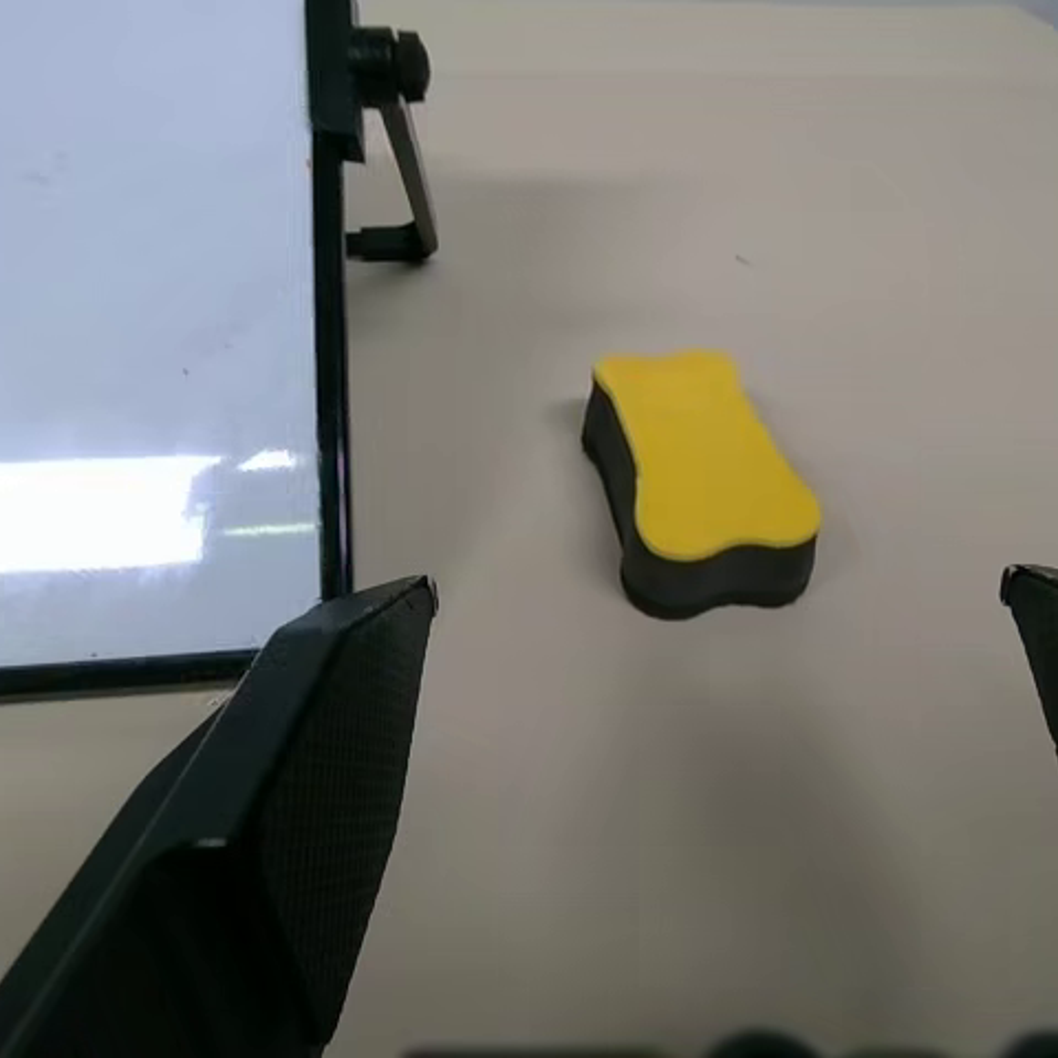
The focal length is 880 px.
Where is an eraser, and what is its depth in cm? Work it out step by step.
Pixel: (697, 479)
Endpoints: (608, 507), (784, 455)
Size in pixels = sqrt((784 - 608)**2 + (507 - 455)**2) = 184 px
Real size ~ 3.8 cm
Depth = focal length * real size / size in pixels = 880 * 3.8 / 184 = 18.2 cm
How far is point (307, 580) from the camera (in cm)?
16.3
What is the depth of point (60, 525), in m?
0.16
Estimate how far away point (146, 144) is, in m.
0.17
